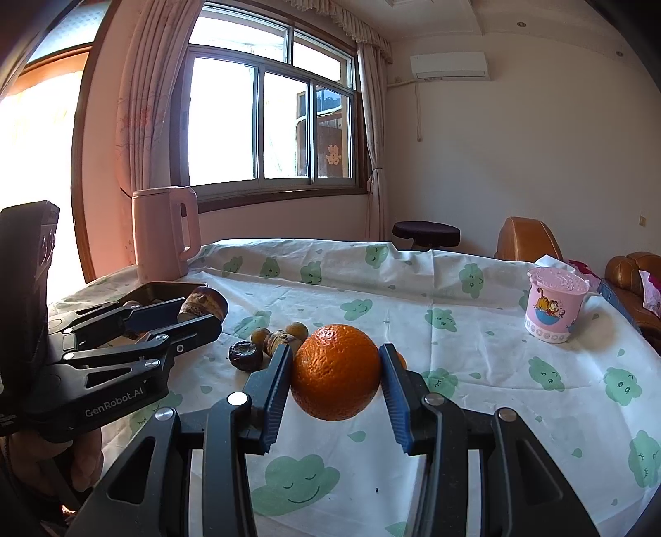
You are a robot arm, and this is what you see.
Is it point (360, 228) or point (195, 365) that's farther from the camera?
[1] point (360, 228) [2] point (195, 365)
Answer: 1
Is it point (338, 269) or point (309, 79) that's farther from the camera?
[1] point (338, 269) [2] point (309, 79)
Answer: 2
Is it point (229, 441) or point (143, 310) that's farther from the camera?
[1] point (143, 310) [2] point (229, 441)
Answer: 1
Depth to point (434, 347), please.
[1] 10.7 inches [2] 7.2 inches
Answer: 1
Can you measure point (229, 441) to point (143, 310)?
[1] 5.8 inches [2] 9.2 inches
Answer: 1
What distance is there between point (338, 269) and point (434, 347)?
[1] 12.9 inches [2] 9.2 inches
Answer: 2
